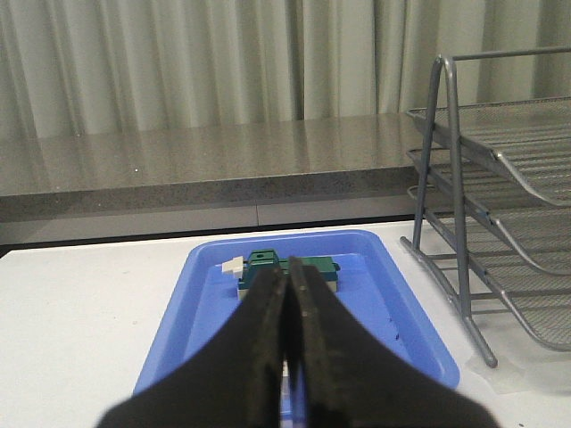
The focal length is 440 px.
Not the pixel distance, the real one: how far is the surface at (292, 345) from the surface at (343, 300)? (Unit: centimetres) 42.2
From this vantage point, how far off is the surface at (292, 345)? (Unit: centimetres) 10.2
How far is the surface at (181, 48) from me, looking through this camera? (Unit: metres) 1.208
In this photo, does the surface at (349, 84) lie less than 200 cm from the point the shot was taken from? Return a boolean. True
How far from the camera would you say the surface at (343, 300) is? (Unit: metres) 0.510
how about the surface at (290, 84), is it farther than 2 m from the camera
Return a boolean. False
